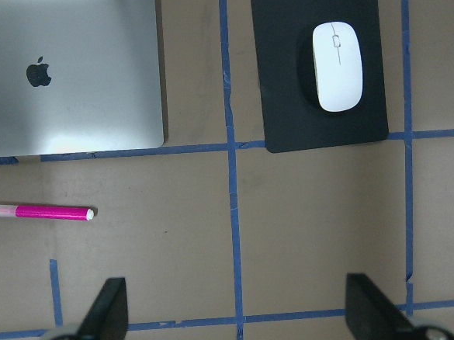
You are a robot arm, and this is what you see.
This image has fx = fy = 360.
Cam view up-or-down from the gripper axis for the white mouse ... Up
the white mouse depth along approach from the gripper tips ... 29.9 cm
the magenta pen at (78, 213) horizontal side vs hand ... Left
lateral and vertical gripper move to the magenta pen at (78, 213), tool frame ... Left: 17.9 cm, then down: 4.9 cm
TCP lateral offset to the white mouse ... Right: 14.2 cm
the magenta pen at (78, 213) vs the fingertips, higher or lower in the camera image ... Higher
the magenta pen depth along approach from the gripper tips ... 29.6 cm
